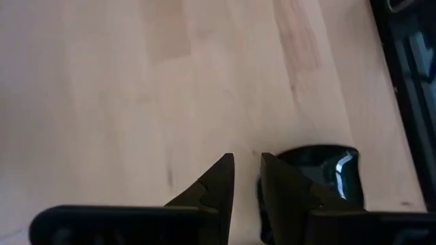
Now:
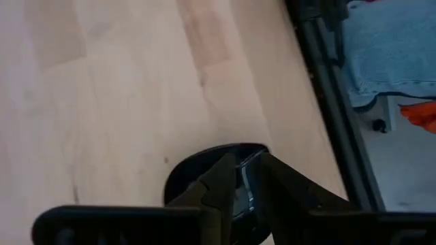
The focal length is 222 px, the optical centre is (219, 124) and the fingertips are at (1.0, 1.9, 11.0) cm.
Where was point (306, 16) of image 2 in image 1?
[399, 35]
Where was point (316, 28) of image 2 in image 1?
[408, 45]
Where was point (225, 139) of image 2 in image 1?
[311, 139]
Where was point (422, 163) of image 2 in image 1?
out of view
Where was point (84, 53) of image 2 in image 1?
[189, 52]
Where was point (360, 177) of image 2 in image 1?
out of view
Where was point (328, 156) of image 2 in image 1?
[409, 165]
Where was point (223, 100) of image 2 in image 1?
[311, 104]
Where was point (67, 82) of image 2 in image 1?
[171, 77]
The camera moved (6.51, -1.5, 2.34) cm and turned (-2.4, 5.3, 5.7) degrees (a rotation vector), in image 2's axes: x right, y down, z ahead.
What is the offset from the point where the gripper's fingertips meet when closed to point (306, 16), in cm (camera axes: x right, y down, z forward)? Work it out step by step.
In image 1: (399, 35)
Lens distortion: small
Corrected for the turn = (399, 35) rotated by (2.4, -5.3, -5.7) degrees = (361, 14)
Parallax in x = 361 - 306 = 55 px
Pixels from centre = 361 - 219 = 142 px
Depth = (focal length * move right - pixels from centre * move ahead) / parallax = (222 * 6.51 - 142 * 2.34) / 55 = (1445.22 - 332.28) / 55 = 1112.94 / 55 = 20.2 cm
Right of the camera ~ 7.9 cm
Down from the camera ~ -10.0 cm
From the fingertips = (right, down, depth) - fingertips = (7.9, -10.0, 20.2) - (1.0, 1.9, 11.0) = (6.9, -11.9, 9.2) cm
Would closing now pinch that exact spot? no
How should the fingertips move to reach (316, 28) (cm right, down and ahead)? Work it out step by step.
In image 1: (408, 45)
Lens distortion: small
Corrected for the turn = (408, 45) rotated by (2.4, -5.3, -5.7) degrees = (369, 24)
Parallax in x = 369 - 316 = 53 px
Pixels from centre = 369 - 219 = 150 px
Depth = (focal length * move right - pixels from centre * move ahead) / parallax = (222 * 6.51 - 150 * 2.34) / 53 = (1445.22 - 351) / 53 = 1094.22 / 53 = 20.6 cm
Right of the camera ~ 9.1 cm
Down from the camera ~ -9.1 cm
From the fingertips = (right, down, depth) - fingertips = (9.1, -9.1, 20.6) - (1.0, 1.9, 11.0) = (8.1, -11.0, 9.6) cm
Would closing now pinch that exact spot? no
